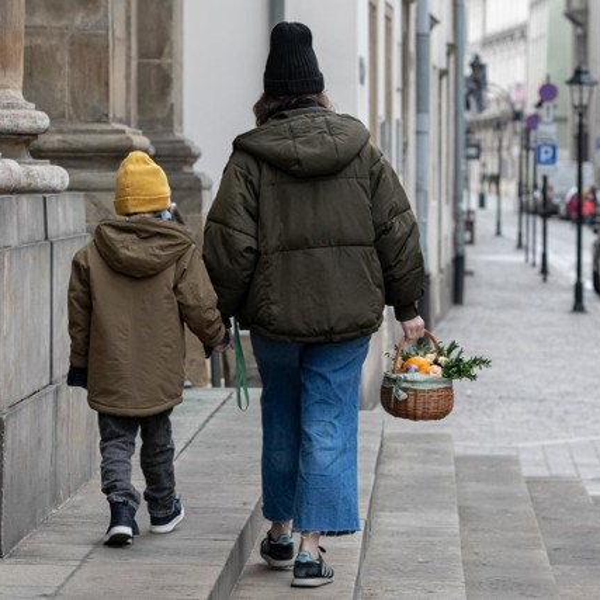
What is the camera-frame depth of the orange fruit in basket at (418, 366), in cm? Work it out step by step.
Opposite edges: (403, 363), (430, 365)
Real size parallel to the image plane: about 9.1 cm
Apparent size = sqrt((430 - 403)^2 + (365 - 363)^2) = 27 px
Focal length: about 2190 px
Depth = focal length * real size / apparent size = 2190 * 9.1 / 27 = 738.1 cm
